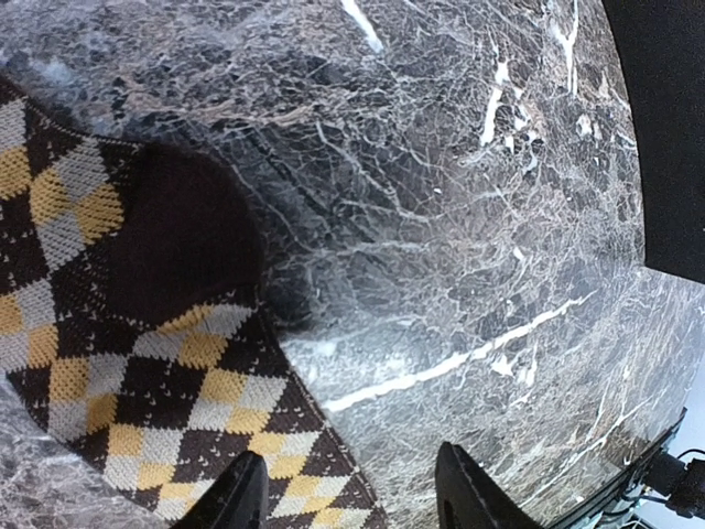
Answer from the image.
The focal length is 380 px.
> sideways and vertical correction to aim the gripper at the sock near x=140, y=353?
61 millimetres to the left, then 25 millimetres up
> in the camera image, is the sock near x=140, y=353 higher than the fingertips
yes
